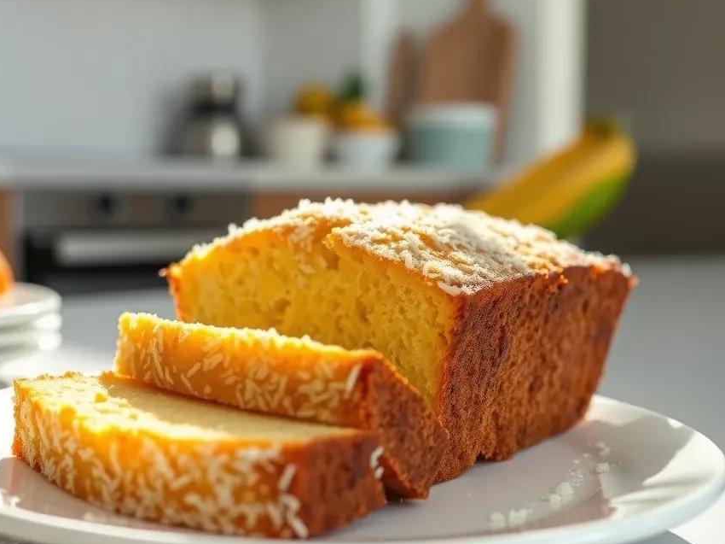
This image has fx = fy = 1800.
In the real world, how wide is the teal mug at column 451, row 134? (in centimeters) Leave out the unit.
11.1

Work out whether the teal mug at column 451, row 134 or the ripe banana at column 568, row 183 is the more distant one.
teal mug

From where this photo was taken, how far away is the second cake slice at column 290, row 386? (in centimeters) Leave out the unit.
55.0

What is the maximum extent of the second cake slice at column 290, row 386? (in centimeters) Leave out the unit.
10.6

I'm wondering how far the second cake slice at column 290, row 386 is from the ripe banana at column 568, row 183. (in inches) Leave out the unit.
32.6

